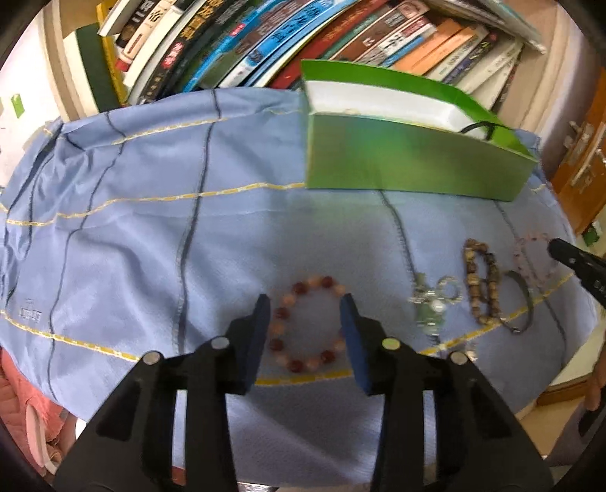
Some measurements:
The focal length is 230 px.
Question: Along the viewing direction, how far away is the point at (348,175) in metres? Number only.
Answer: 0.188

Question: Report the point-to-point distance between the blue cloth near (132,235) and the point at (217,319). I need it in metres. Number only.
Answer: 0.117

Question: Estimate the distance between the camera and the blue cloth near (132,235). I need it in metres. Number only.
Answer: 0.166

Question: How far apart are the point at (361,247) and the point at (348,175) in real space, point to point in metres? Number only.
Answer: 0.063

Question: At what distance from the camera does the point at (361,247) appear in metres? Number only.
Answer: 0.170

